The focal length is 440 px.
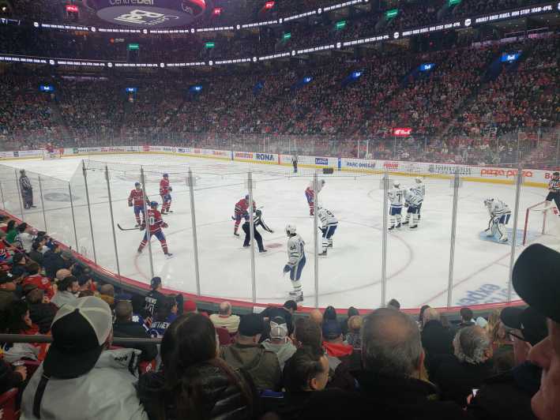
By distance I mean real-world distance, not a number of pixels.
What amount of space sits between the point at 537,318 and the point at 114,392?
1537 mm

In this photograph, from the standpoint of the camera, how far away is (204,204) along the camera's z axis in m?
15.6

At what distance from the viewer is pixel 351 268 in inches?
349

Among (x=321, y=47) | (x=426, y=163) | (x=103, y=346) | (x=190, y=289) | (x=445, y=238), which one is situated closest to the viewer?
(x=103, y=346)

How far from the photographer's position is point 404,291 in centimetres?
775

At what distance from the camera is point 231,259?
9.48m

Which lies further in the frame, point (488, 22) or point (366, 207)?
point (488, 22)

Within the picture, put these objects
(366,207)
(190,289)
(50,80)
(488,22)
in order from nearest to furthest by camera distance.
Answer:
(190,289)
(366,207)
(488,22)
(50,80)

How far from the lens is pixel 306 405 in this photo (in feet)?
4.70

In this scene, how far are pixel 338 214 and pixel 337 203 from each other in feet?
5.53

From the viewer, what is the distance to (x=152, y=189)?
62.4 ft

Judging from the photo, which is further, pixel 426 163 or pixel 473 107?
pixel 473 107

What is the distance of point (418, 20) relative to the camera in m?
30.7

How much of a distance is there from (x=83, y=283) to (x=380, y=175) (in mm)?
15115

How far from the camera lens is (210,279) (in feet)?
27.3

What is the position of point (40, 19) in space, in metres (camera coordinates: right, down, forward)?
(-24.51, -19.54, 45.40)

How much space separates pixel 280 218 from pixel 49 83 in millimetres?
41435

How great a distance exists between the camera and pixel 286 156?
1070 inches

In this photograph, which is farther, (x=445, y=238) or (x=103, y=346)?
(x=445, y=238)

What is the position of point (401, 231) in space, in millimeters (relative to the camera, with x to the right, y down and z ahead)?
(3250, 581, 11833)

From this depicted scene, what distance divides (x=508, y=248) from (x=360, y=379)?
987 cm

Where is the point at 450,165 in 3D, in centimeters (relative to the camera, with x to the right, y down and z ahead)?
(735, -192, 1909)

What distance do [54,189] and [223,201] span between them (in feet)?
20.3
